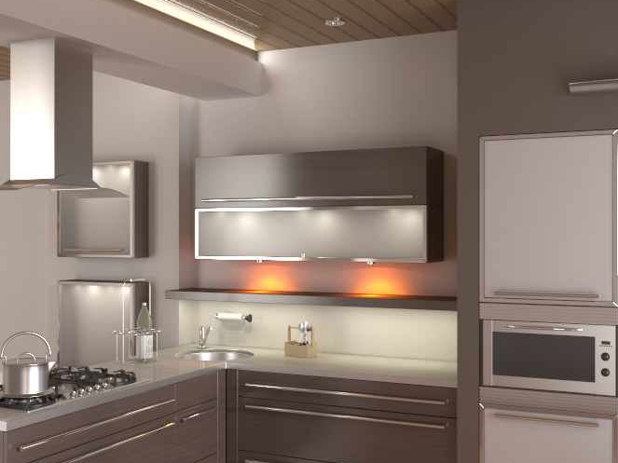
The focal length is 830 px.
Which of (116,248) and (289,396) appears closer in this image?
(289,396)

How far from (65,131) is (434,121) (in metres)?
2.02

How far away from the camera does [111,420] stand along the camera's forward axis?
3.51 metres

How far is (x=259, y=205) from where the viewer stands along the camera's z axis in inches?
183

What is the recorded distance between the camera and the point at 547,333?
146 inches

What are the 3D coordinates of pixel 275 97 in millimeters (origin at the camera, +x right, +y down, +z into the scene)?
(-202, -805, 4954)

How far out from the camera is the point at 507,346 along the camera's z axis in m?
3.79

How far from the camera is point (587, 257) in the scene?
12.0 feet

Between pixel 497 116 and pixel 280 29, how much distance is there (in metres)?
1.33

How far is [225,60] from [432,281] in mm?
1680

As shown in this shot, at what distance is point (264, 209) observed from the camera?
4632 millimetres

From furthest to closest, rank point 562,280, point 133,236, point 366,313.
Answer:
point 133,236 → point 366,313 → point 562,280

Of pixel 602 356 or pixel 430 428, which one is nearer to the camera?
pixel 602 356

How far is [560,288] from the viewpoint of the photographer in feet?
12.1

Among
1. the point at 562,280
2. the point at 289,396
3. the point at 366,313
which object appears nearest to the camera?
the point at 562,280

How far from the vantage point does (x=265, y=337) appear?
16.3 ft

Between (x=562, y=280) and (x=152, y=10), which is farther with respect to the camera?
(x=152, y=10)

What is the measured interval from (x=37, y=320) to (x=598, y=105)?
3974 millimetres

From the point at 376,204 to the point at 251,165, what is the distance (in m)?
0.78

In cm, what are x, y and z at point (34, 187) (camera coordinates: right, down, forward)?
(-122, -19, 364)

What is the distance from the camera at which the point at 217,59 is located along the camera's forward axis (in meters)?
4.52

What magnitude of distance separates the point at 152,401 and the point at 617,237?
221cm

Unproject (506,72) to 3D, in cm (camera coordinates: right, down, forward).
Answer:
(90, -72, 379)
